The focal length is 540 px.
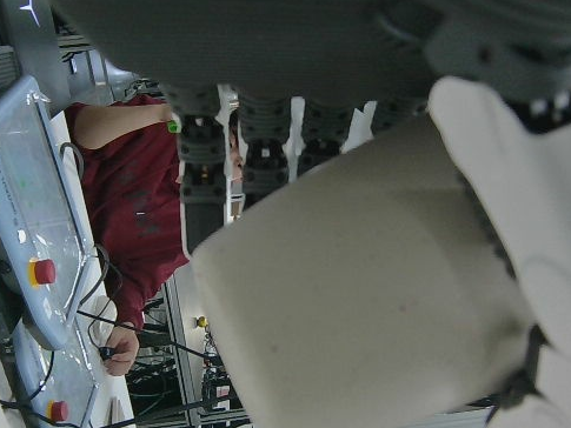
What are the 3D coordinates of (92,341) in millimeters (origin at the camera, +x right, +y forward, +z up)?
(-399, 1101, -264)

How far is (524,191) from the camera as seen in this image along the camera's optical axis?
3.07 inches

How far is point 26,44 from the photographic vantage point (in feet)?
2.832

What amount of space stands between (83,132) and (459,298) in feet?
4.248

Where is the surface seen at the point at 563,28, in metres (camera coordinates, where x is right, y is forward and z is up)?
(0.032, 0.065, 0.021)

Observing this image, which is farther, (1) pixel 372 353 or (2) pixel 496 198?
(1) pixel 372 353

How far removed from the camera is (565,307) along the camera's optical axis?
0.267 ft

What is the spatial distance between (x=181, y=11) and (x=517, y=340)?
0.084 meters

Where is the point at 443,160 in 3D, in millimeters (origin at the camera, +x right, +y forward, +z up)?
(32, 112, 11)

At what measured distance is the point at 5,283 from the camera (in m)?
0.602

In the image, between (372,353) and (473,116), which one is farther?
(372,353)

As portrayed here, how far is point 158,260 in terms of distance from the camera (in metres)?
1.527

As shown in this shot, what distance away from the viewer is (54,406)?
2.482 ft

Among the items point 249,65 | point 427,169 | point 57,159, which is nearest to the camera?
point 249,65

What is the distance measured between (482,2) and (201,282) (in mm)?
78

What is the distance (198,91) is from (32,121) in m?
0.616

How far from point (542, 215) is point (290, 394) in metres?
0.058

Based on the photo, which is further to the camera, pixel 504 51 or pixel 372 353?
pixel 372 353

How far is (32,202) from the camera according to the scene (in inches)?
25.03

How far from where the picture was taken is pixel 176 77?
0.305 ft

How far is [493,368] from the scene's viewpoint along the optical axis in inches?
4.18

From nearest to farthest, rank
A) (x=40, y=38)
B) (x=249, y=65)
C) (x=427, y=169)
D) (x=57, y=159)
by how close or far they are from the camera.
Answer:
(x=249, y=65)
(x=427, y=169)
(x=57, y=159)
(x=40, y=38)

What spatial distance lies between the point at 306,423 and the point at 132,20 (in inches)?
3.20
